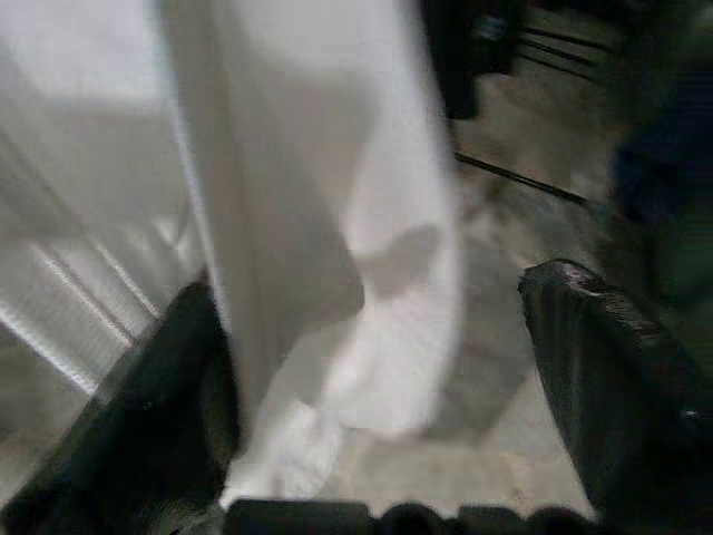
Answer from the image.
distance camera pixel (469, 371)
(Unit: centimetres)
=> Seen from the camera, pixel (469, 371) lies at a depth of 85.6 cm.
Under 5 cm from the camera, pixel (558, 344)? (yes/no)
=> No
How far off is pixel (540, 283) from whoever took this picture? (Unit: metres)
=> Relative to the camera, pixel (540, 283) sits at a depth of 0.094 m.
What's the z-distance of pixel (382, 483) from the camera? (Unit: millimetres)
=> The camera sees pixel (382, 483) at a depth of 728 mm.
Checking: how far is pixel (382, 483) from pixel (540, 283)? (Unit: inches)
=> From pixel (382, 483) to pixel (540, 283) it is 28.6 in.
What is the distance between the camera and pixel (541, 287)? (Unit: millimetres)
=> The distance between the lens and pixel (541, 287) is 93 mm.
